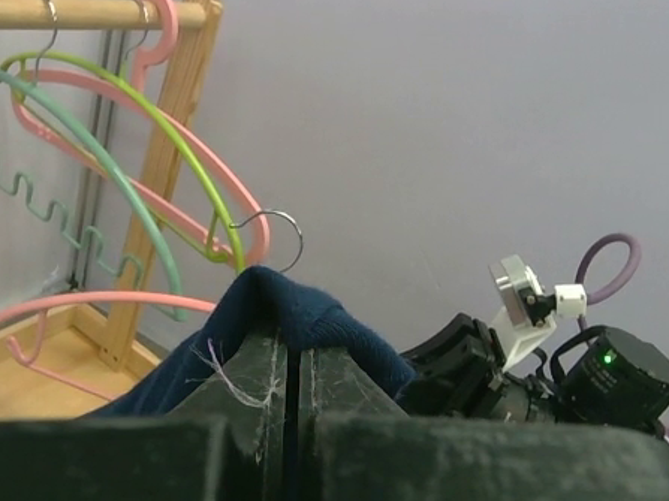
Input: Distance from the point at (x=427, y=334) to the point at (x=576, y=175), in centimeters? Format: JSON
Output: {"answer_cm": 30.1}
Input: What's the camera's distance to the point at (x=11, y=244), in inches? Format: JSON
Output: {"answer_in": 35.0}
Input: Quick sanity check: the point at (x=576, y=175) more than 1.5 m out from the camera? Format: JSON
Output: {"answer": false}
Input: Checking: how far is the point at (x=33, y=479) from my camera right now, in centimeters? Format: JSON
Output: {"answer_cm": 3.1}
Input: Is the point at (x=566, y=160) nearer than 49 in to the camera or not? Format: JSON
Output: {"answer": true}
